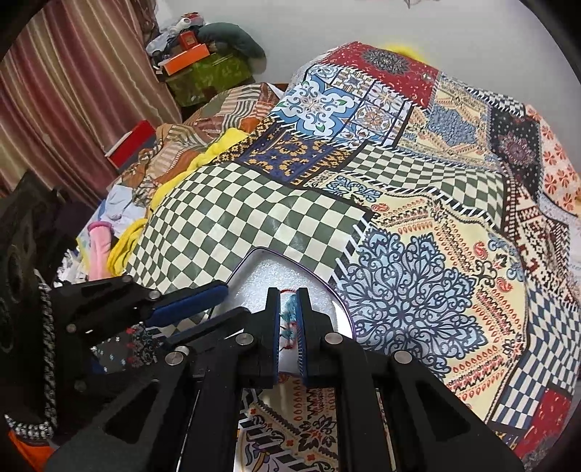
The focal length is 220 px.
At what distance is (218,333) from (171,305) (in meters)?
0.033

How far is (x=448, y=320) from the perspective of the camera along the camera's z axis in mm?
124

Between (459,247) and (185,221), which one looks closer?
(459,247)

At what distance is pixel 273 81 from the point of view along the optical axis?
4.361 ft

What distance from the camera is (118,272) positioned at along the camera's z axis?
0.462 m

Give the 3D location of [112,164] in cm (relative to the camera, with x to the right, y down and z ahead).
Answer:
(-82.8, -36.8, 81.4)

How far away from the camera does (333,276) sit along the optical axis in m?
0.168

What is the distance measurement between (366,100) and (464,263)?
12.47 inches

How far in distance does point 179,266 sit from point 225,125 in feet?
2.405

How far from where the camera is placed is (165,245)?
0.211m

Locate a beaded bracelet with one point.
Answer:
[289, 320]

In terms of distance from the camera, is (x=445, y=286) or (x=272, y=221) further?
(x=272, y=221)

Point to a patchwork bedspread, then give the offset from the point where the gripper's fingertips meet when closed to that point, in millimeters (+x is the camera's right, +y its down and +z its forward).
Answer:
[418,225], offset (110, -49, 32)

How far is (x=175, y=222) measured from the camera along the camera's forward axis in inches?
8.58

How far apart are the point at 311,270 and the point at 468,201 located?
0.177 metres

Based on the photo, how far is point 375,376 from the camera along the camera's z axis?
2.42 inches

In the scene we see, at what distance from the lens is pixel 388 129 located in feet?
0.994

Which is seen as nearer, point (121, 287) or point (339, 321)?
point (121, 287)

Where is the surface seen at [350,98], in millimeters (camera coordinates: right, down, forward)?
(118, -248, 324)
